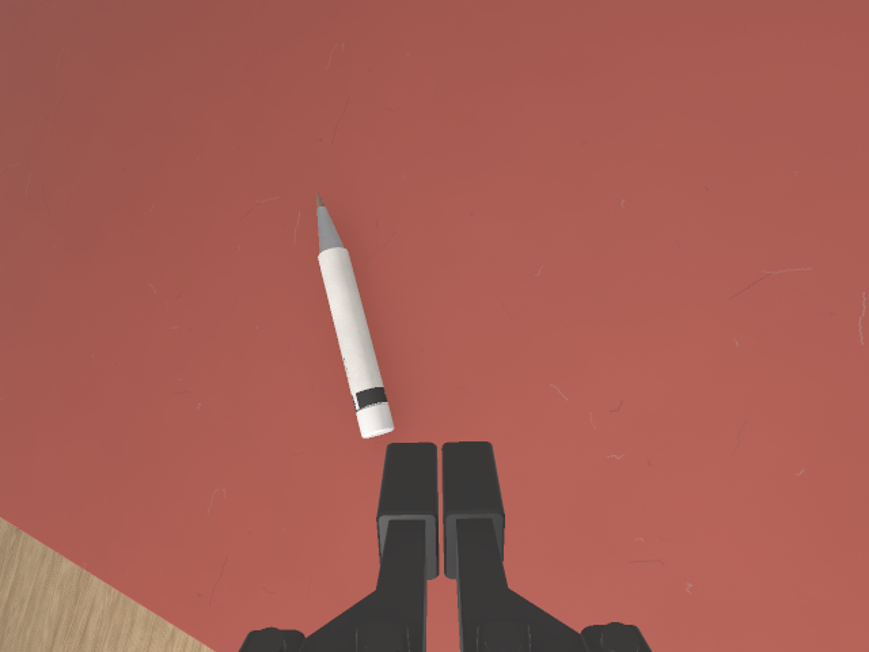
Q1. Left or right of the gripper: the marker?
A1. left

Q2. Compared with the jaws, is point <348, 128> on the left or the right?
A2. left

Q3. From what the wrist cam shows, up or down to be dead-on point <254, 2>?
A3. up

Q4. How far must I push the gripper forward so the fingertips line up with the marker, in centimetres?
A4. 16.2

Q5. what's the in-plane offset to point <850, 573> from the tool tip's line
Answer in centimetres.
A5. right by 15.9, down by 9.0

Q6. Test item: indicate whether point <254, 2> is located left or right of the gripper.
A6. left

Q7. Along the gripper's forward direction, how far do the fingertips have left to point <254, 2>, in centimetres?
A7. 33.2

